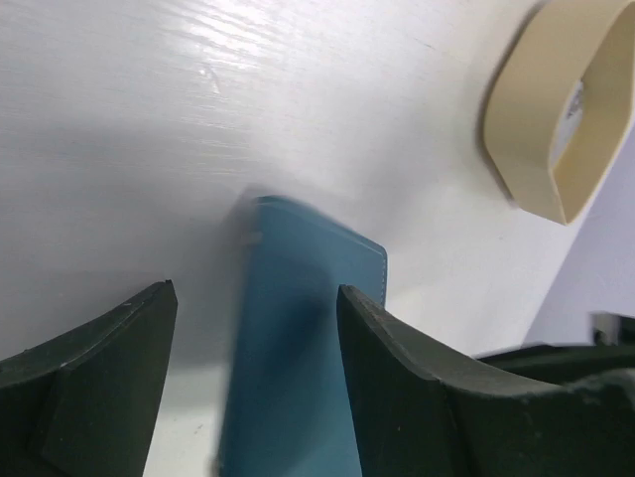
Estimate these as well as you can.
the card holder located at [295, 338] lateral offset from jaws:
0.014 m to the right
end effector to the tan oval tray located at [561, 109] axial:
0.115 m
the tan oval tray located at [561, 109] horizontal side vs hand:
right
